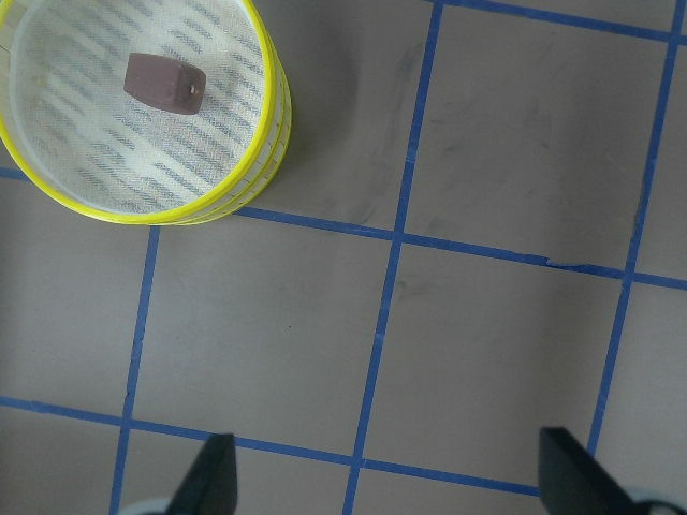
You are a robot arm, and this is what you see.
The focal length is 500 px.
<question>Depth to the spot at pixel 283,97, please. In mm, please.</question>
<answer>432 millimeters.</answer>
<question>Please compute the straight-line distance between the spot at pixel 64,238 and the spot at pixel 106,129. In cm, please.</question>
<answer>15.8 centimeters.</answer>
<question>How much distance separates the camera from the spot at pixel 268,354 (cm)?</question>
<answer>50.8 centimeters.</answer>
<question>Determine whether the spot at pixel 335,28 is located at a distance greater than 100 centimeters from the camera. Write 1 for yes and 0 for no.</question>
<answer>0</answer>
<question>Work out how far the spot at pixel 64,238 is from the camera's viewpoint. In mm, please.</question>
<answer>502 millimeters.</answer>
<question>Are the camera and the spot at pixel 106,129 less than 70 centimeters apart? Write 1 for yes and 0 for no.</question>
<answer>1</answer>
